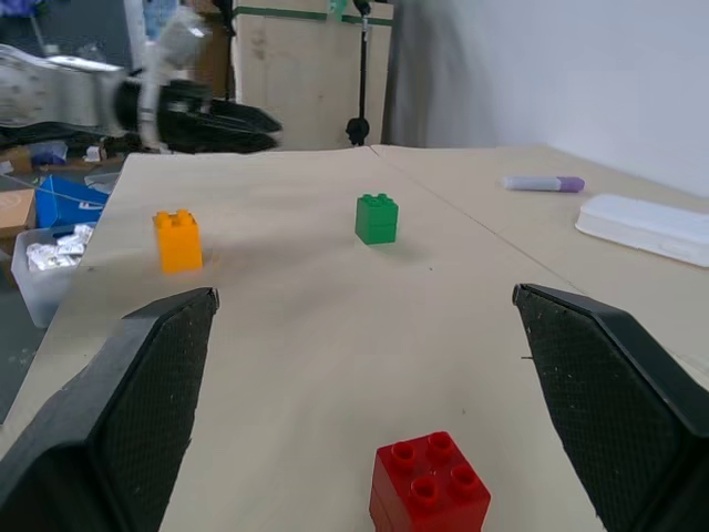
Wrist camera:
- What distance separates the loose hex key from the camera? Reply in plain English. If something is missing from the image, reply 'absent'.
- absent
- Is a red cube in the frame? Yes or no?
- yes
